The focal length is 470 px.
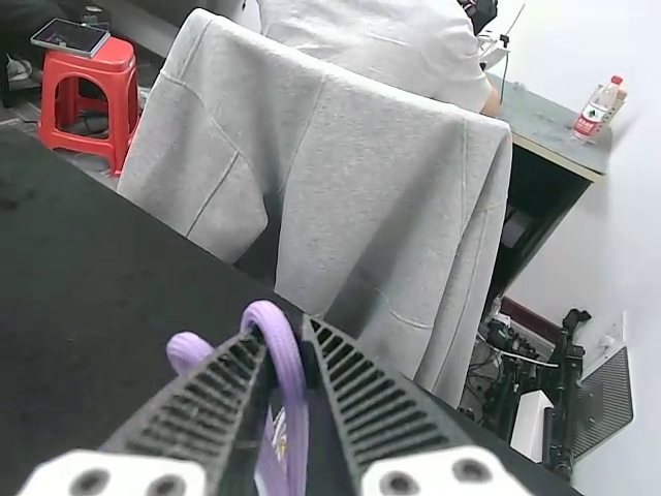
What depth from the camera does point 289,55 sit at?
58.2 cm

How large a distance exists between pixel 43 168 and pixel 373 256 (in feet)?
1.591

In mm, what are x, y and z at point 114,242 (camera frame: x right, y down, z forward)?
(-253, -1, 567)

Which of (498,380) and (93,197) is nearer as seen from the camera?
(93,197)

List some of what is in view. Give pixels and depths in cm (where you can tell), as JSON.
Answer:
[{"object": "chair", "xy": [341, 176], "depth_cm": 64.6}, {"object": "red stool", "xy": [88, 87]}]

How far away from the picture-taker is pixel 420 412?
9.3 cm

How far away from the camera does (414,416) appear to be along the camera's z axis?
0.302ft

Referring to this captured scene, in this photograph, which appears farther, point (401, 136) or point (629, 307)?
point (629, 307)

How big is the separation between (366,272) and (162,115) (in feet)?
1.268

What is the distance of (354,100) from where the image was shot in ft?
1.920

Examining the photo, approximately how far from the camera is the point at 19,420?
0.388 m

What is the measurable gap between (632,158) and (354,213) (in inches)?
52.79

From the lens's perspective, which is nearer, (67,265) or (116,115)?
(67,265)

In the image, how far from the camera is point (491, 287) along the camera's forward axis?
1.994 metres

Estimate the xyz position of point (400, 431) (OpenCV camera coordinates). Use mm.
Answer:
(15, 36, 89)

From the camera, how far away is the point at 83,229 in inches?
22.41

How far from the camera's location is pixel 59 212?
0.580 m

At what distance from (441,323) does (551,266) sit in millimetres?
1249
